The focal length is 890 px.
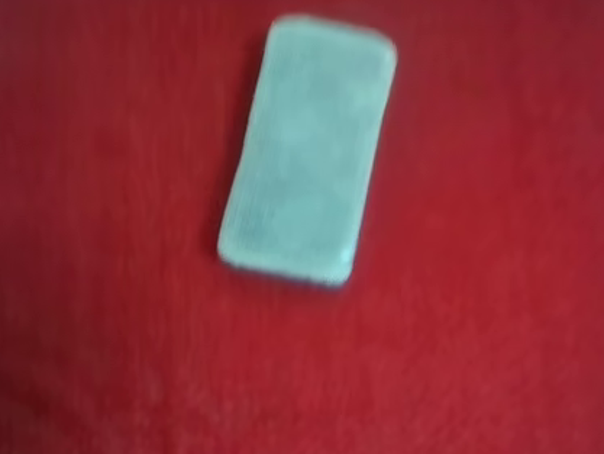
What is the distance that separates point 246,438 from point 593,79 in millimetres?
221

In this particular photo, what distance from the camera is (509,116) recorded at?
15.64 inches

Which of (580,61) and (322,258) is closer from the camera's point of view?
(322,258)

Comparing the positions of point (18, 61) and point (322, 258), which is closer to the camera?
point (322, 258)

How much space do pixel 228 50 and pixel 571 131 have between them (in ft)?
0.512

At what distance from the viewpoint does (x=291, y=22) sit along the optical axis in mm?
379

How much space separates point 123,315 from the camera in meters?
0.360

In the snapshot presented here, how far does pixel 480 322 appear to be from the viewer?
0.365m

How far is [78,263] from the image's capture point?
36.6 cm

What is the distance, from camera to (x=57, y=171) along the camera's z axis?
1.244 feet

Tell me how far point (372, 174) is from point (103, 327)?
5.12 inches

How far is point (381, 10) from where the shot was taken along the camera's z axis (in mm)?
412

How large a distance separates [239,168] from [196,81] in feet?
0.199

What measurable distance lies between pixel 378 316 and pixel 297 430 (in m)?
0.057

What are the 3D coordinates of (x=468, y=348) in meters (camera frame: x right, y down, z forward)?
(0.068, 0.050, 0.361)

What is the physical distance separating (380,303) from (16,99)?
179mm

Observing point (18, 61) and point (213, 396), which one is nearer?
point (213, 396)

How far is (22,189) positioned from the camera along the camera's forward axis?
0.376m

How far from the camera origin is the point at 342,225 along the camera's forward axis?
1.146 ft

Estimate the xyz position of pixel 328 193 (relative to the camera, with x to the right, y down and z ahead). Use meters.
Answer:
(0.010, -0.013, 0.353)

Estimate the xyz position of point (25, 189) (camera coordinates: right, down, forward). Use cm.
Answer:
(-11.6, -1.6, 37.6)
